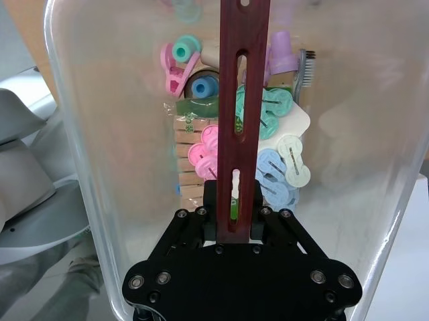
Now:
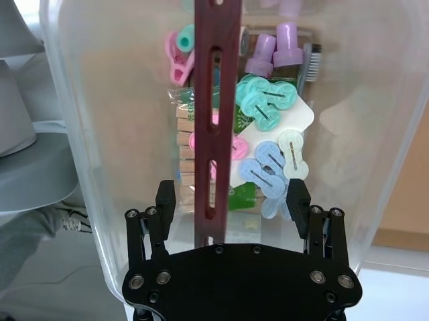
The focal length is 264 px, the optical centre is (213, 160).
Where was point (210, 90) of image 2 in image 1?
moved
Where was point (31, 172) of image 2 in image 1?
[56, 209]
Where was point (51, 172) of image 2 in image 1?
[72, 207]
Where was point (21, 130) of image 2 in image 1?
[43, 185]
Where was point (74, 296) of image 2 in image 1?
out of view
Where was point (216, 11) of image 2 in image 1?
moved
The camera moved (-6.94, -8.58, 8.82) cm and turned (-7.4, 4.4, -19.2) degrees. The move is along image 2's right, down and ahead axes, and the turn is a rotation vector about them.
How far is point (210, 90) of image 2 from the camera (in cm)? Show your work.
In image 1: it moved, so can't triangulate
Depth by eye ~ 11.1 cm
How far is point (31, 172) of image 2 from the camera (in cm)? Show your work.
In image 1: (56, 209)
Lens distortion: small
With the camera's turn undone = (56, 209) rotated by (7.4, -4.4, 19.2) degrees = (26, 116)
Parallax in y = 116 - 172 = -56 px
Pixels from centre = 116 - 160 = -44 px
Depth = (focal length * move down - pixels from centre * move ahead) / parallax = (264 * (-8.58) - (-44) * 8.82) / (-56) = (-2265.12 - (-388.08)) / (-56) = -1877.04 / (-56) = 33.5 cm
